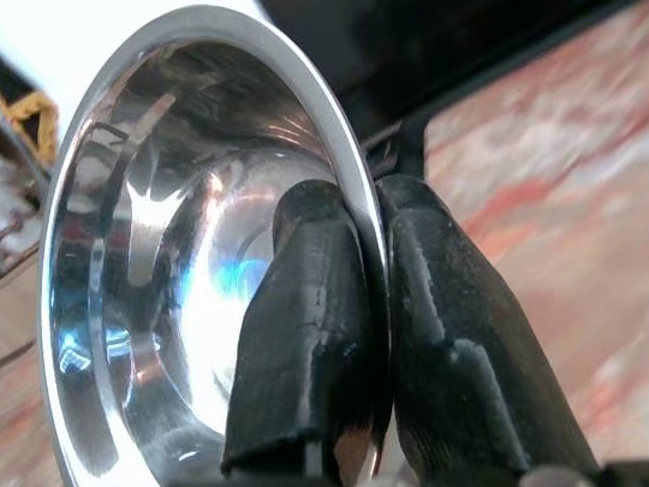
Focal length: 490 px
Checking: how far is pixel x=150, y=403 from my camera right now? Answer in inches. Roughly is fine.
That's 6 in.
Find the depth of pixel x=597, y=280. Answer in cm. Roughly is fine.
Around 28 cm.
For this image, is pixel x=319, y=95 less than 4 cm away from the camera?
No
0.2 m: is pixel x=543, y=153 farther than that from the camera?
Yes
